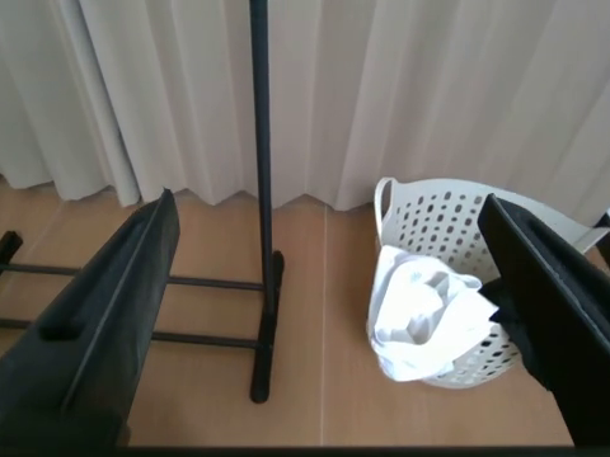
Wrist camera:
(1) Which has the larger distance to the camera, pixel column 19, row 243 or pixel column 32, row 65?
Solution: pixel column 19, row 243
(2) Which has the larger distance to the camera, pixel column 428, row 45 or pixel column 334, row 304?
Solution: pixel column 334, row 304
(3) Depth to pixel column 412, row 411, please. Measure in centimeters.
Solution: 89.8 cm
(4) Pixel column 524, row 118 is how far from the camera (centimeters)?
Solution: 102.8 cm
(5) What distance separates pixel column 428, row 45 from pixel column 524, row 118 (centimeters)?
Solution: 32.2 cm
